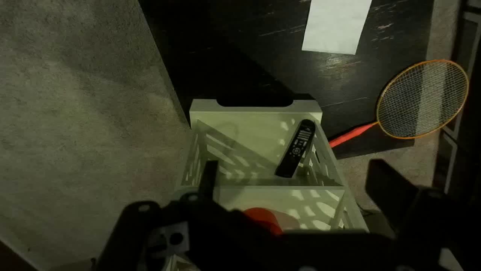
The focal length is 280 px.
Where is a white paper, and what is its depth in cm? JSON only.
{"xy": [336, 20], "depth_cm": 79.8}
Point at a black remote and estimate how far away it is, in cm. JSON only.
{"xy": [301, 140], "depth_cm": 88.2}
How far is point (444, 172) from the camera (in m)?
1.51
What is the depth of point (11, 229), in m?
2.04
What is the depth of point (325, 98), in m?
0.94
